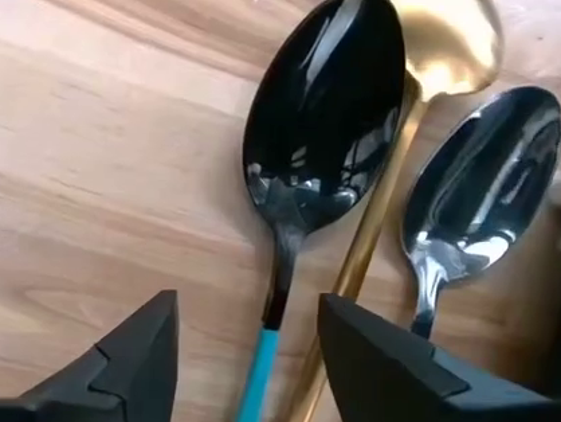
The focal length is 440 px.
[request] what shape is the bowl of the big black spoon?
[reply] a pointed oval
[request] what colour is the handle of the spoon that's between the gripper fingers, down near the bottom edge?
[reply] teal blue
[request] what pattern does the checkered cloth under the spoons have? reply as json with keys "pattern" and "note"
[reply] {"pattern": "wood grain", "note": "there's no checkered cloth, the spoons are on a light wood-look surface"}
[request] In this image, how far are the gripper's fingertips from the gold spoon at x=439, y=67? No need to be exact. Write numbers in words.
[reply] Nine centimetres
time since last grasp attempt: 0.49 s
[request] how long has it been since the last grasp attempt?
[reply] it's been 0.49 s since the last grasp attempt.
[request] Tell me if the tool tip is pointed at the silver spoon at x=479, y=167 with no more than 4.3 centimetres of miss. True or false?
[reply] False
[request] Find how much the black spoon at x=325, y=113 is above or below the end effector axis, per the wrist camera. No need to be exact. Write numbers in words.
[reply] Four centimetres up
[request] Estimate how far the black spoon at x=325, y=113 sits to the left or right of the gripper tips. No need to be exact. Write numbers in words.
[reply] Two centimetres to the right
